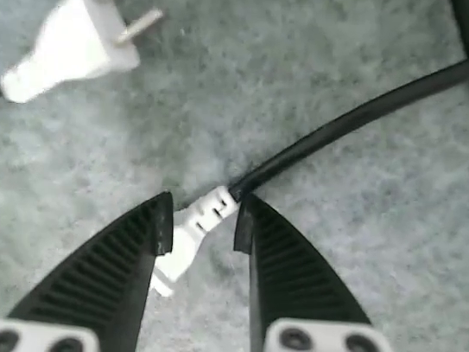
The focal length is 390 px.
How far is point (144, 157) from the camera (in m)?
0.12
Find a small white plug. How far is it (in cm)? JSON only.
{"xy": [192, 235], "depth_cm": 12.5}
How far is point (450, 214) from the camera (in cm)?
12.5
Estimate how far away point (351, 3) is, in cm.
10.4
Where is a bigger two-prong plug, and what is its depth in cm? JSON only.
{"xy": [76, 41], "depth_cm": 9.9}
